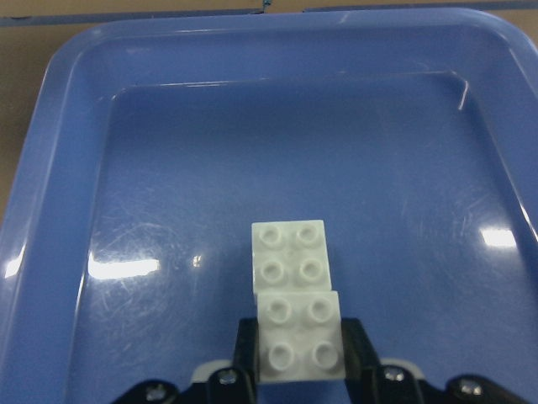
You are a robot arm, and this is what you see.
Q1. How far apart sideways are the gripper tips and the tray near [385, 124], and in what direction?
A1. right by 2.1 in

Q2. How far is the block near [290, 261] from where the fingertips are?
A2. roughly 1.3 in

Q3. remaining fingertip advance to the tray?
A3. roughly 3.1 in

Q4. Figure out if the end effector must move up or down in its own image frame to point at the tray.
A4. up

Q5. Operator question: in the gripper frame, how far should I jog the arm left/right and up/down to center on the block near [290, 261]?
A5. left by 0.1 in, up by 1.3 in

